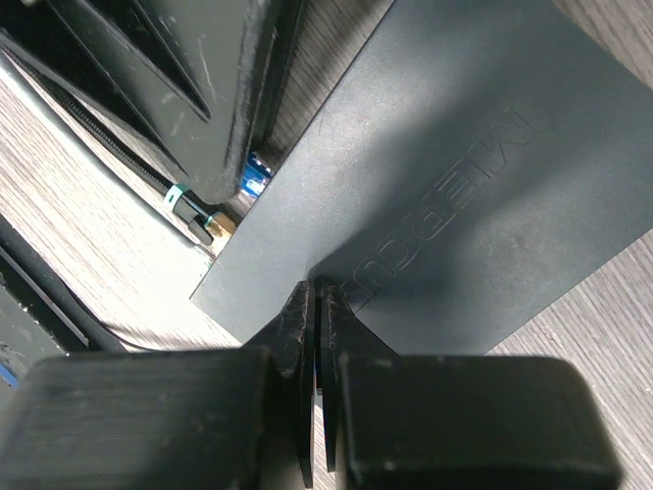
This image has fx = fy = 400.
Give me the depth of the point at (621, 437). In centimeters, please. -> 17
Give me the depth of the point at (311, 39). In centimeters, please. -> 14
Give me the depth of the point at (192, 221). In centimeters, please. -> 16
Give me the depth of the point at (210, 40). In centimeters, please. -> 9
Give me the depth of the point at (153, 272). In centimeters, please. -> 20
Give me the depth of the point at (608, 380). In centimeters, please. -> 16
